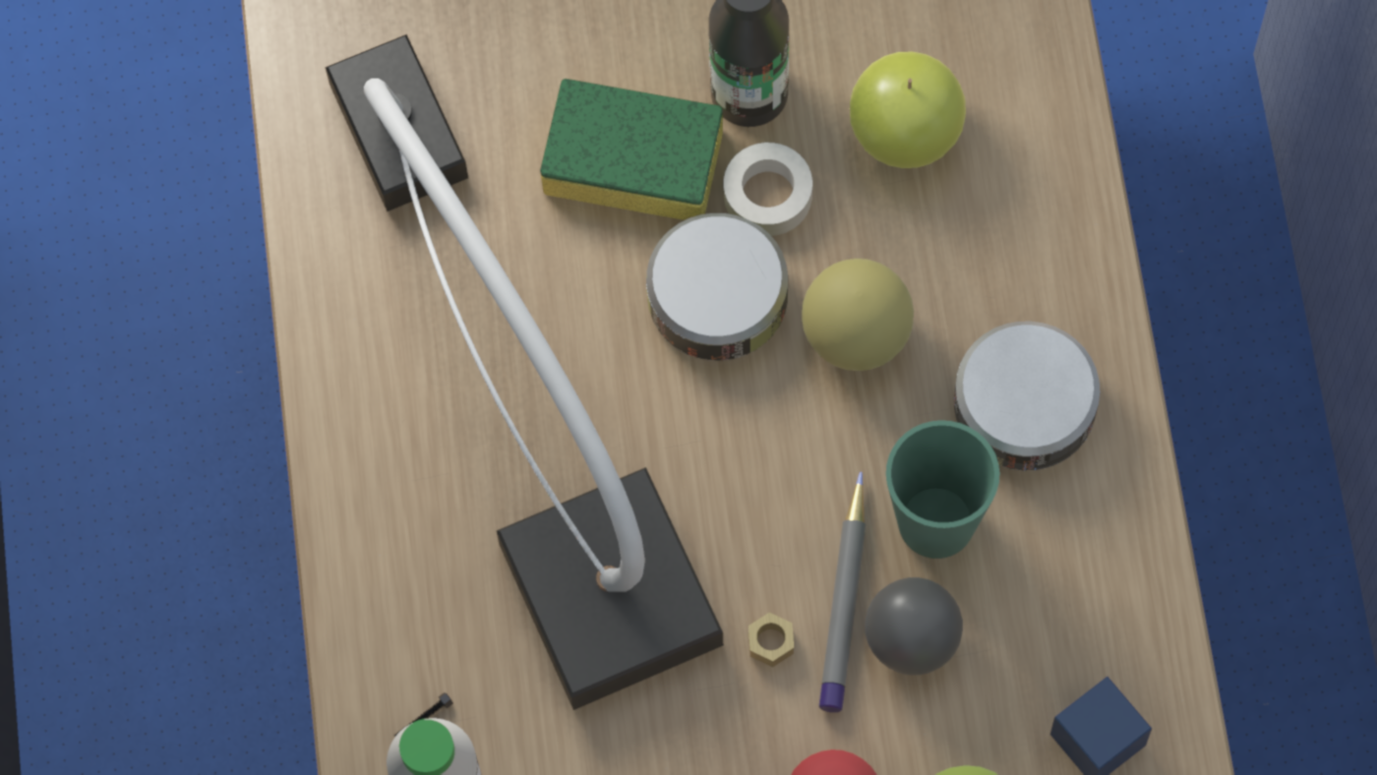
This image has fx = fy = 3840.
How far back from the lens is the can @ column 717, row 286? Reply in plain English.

Depth: 2.29 meters.

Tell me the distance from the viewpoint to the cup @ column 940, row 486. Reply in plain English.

The camera is 2.28 meters from the cup @ column 940, row 486.

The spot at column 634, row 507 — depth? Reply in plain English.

Somewhere near 2.25 meters.

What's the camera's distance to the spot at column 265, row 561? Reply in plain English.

The camera is 2.94 meters from the spot at column 265, row 561.

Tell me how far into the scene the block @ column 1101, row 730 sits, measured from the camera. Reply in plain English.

It's 2.19 meters away.

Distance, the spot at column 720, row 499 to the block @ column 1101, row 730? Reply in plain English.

Around 0.27 meters, point to point.

